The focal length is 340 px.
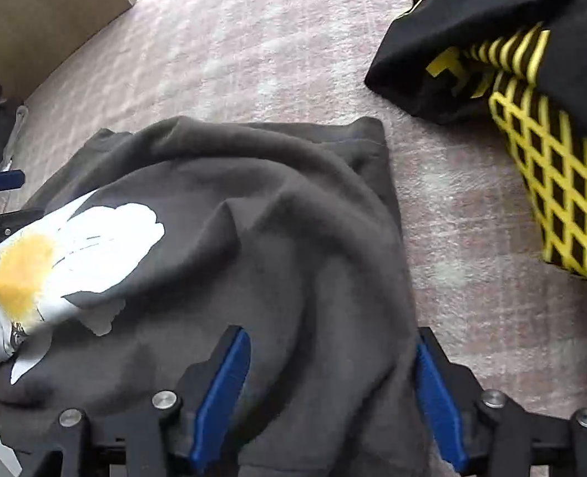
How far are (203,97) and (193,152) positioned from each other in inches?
2.94

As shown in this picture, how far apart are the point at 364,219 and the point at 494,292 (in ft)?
0.186

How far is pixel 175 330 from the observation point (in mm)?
137

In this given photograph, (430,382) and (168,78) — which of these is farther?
(168,78)

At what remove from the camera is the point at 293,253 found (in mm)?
124

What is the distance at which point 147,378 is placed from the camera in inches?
5.44

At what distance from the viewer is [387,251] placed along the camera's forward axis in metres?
0.114

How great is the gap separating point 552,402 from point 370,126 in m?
0.137

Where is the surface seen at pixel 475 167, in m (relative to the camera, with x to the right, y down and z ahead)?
(0.074, -0.029, 0.124)

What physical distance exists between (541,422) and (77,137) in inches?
15.45

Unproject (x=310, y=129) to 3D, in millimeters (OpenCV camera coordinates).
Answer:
(8, -51, 154)

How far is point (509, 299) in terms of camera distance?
107 millimetres

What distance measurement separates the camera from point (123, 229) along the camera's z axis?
15.3 cm

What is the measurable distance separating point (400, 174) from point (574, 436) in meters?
0.117

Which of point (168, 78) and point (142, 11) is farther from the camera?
point (142, 11)

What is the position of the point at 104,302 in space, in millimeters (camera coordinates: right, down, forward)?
(-88, 29, 140)

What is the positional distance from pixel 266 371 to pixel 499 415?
0.261ft

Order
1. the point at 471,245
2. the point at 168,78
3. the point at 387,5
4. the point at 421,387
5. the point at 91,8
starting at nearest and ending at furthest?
1. the point at 421,387
2. the point at 471,245
3. the point at 387,5
4. the point at 168,78
5. the point at 91,8

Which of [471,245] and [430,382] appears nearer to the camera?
[430,382]

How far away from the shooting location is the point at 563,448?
0.047 meters

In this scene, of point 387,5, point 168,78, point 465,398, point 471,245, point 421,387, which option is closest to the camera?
point 465,398

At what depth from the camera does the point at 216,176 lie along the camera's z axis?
0.479 feet

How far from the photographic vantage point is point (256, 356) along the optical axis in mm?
118
